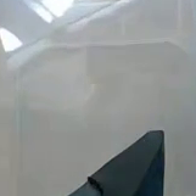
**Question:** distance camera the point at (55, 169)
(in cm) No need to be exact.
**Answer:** Approximately 27 cm.

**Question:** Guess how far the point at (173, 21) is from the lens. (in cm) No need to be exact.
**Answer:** I'd estimate 27 cm.

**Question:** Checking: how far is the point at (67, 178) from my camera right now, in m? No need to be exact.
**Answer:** The point at (67, 178) sits about 0.27 m away.

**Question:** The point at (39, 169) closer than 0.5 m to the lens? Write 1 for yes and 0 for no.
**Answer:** 1

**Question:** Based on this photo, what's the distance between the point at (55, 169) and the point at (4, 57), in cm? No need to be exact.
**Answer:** Somewhere around 9 cm.

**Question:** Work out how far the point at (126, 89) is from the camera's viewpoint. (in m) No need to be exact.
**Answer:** Its depth is about 0.27 m.

